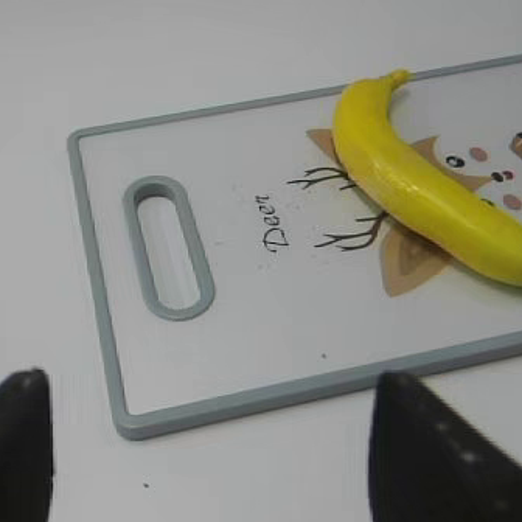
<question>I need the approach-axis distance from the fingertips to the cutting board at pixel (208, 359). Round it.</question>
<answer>25 centimetres ahead.</answer>
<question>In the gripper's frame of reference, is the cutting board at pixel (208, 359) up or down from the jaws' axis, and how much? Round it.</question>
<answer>It's 13 centimetres down in the gripper's frame.</answer>
